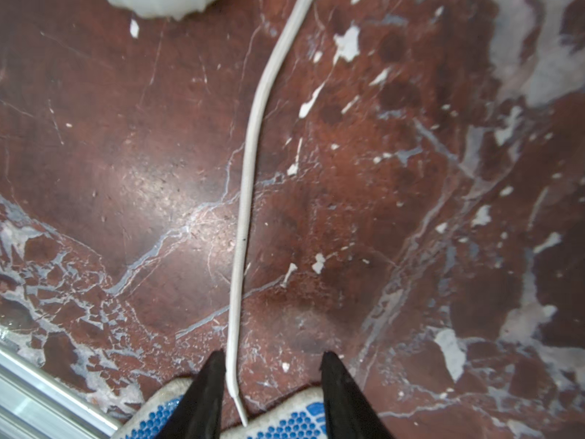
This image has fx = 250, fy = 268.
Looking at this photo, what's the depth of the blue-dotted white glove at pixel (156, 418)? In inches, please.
5.1 in from the camera.
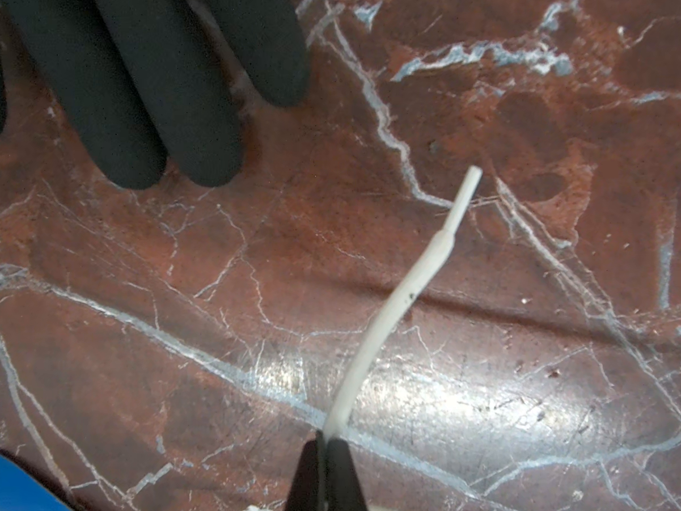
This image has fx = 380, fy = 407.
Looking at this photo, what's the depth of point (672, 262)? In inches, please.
5.4 in from the camera.
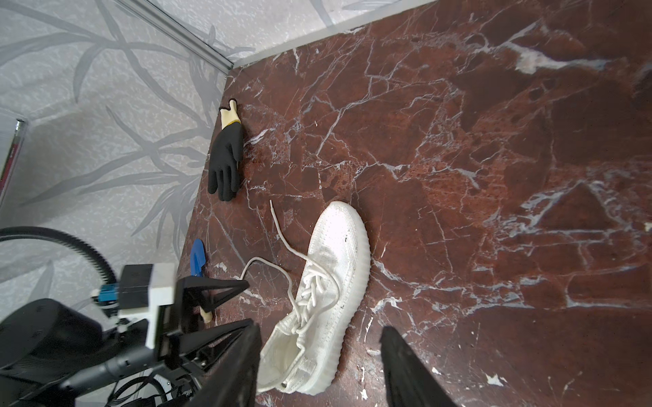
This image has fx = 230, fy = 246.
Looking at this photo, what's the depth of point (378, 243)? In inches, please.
11.9 in from the camera.
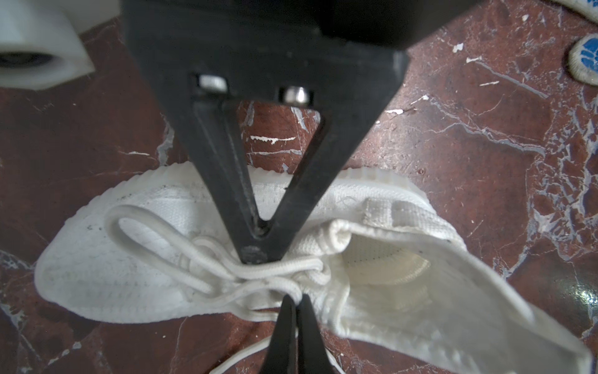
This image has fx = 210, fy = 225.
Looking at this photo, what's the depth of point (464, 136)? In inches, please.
6.4 in from the camera.
